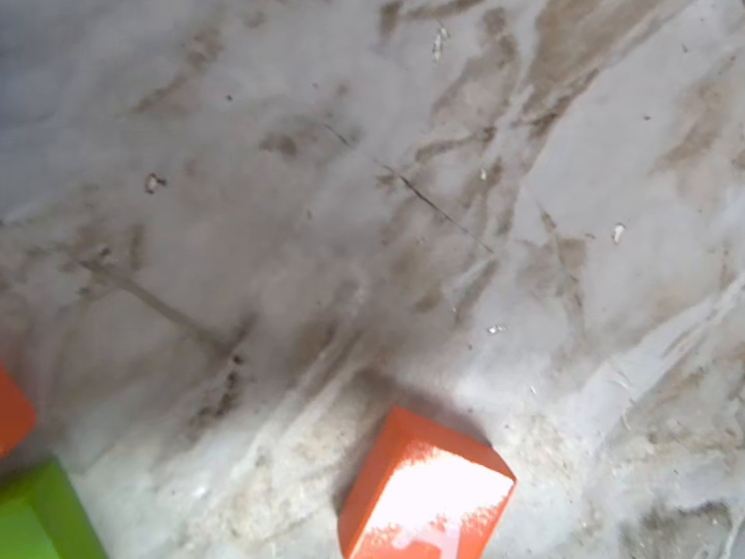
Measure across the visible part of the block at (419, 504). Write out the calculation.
Real span ≈ 3.2 cm
Edge pixels: (358, 475), (490, 538)
Span in pixels = √((490 − 358)² + (538 − 475)²) = 146 px
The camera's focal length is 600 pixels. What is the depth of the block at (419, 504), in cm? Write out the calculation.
Depth = focal length × real span ÷ span in pixels = 600 × 3.2 ÷ 146 = 13.2 cm
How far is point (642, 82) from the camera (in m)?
0.138
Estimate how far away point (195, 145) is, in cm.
11.9
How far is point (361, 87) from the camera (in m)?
0.125
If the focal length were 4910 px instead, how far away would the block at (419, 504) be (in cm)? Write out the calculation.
Depth = focal length × real span ÷ span in pixels = 4910 × 3.2 ÷ 146 = 107.6 cm
